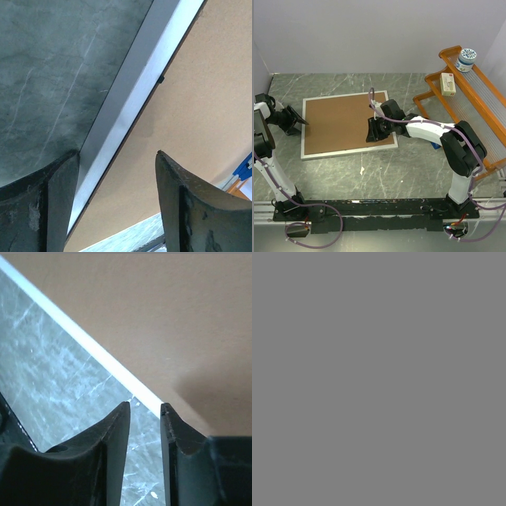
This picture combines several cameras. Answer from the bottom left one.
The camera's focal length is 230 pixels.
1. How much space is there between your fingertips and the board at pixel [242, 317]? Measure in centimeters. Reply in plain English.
The board at pixel [242, 317] is 8.8 centimetres away.
